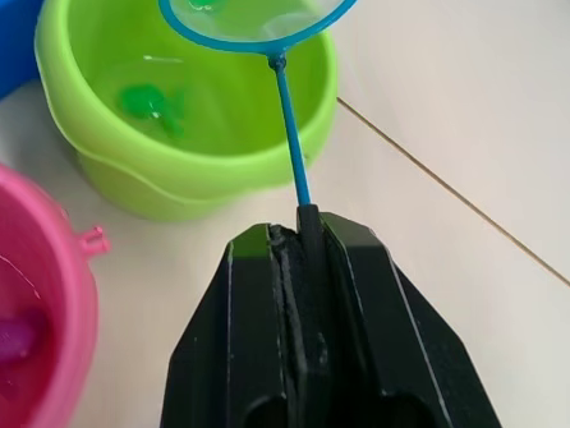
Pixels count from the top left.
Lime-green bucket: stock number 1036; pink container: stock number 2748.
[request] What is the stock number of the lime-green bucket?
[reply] Stock number 1036
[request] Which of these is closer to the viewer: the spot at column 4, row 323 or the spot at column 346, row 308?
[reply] spot at column 346, row 308
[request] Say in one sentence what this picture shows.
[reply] A black gripper holds a small blue-handled net over a lime-green bucket, with a pink container beside it on a pale surface.
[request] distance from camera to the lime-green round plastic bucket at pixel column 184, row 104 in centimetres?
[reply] 24.2
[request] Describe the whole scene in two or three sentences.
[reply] A black gripper reaches in from the bottom of the view, holding a thin blue handle with a round net at its end. Behind the net is a lime-green bucket with a green object inside, and to the left is a pink container with a purple object in it. They sit on a pale surface crossed by a thin brown line, and part of something blue shows in the top left corner.
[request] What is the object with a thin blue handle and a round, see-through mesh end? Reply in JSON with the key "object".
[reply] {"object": "hand net"}
